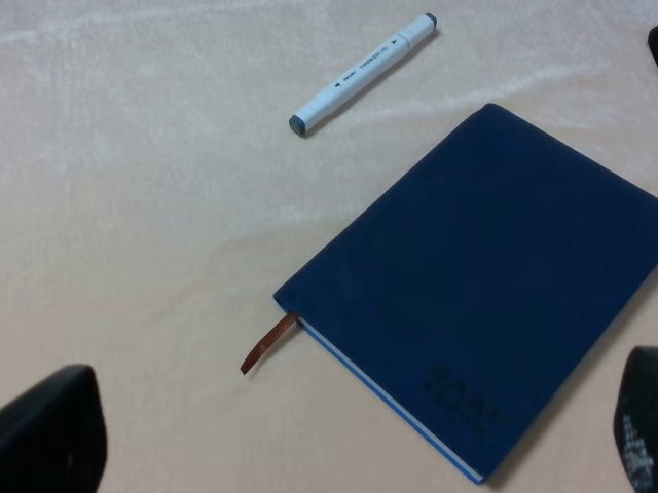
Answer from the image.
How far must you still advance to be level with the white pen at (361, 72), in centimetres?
Approx. 36.2 centimetres.
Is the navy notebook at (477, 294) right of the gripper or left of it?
Right.
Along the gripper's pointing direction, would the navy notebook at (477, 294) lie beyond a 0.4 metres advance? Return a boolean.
False
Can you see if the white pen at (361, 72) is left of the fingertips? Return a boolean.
False
